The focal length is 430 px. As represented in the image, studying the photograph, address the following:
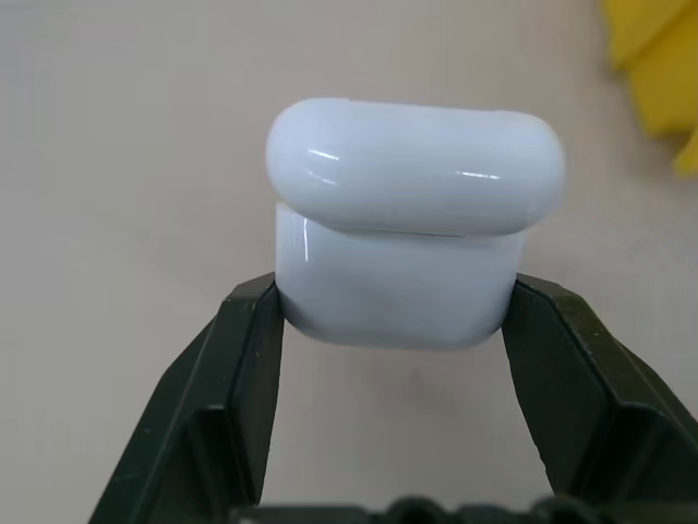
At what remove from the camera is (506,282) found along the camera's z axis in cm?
8.3

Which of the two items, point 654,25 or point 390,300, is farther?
point 654,25

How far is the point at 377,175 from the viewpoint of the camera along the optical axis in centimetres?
6.9

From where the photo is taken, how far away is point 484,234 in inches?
2.94

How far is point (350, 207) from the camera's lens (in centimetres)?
7.1

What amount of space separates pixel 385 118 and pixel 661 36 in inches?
4.71

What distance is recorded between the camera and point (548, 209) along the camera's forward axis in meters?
0.072

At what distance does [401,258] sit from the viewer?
7.9cm

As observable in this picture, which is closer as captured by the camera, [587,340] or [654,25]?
[587,340]

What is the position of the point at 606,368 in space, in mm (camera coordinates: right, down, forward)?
(38, 15, 63)

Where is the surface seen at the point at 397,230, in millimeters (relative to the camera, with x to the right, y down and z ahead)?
(8, -6, 76)

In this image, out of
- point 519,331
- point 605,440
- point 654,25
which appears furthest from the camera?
point 654,25

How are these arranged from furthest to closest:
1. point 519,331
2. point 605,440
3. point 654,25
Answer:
point 654,25, point 519,331, point 605,440

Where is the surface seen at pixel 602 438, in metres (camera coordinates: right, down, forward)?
(0.037, 0.025, 0.062)

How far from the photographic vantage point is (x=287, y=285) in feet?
0.280

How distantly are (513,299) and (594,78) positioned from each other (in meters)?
0.121

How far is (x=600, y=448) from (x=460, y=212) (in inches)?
1.61

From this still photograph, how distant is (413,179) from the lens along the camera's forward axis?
6.9cm

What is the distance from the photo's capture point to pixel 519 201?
0.069 metres

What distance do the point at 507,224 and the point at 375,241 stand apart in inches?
0.89

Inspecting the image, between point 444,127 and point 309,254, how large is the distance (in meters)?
0.033

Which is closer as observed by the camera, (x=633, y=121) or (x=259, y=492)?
(x=259, y=492)
